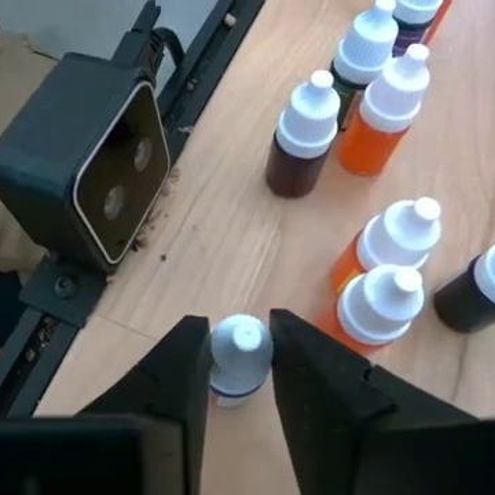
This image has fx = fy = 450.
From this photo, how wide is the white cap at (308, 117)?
about 16mm
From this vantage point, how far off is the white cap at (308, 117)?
about 125mm
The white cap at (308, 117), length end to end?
about 25mm
